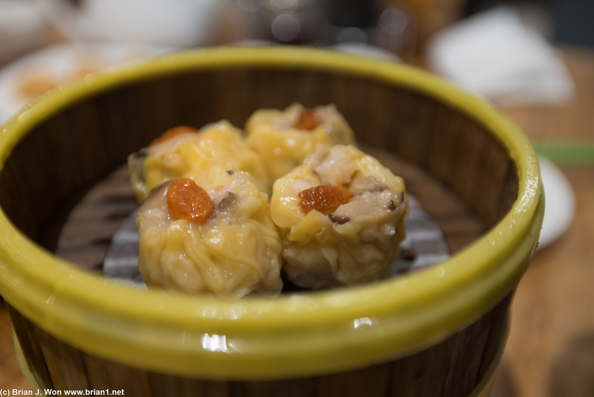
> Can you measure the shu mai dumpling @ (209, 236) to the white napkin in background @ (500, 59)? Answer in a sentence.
The Euclidean distance from the shu mai dumpling @ (209, 236) to the white napkin in background @ (500, 59) measures 14.2 inches.
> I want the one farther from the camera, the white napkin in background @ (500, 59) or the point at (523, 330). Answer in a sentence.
As for the white napkin in background @ (500, 59) and the point at (523, 330), the farther away is the white napkin in background @ (500, 59).
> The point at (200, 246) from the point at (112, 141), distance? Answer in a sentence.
The real-world distance between the point at (200, 246) and the point at (112, 141) is approximately 3.8 inches.
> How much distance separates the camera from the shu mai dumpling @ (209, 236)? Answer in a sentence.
The shu mai dumpling @ (209, 236) appears at a camera distance of 8.2 inches.
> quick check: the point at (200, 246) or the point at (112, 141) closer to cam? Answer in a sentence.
Comparing the point at (200, 246) with the point at (112, 141), the nearer to the camera is the point at (200, 246).
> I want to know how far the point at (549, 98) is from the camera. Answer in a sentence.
The scene depth at the point at (549, 98) is 18.5 inches.
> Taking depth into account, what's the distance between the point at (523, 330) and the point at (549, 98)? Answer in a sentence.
The direct distance between the point at (523, 330) and the point at (549, 98) works out to 9.3 inches.
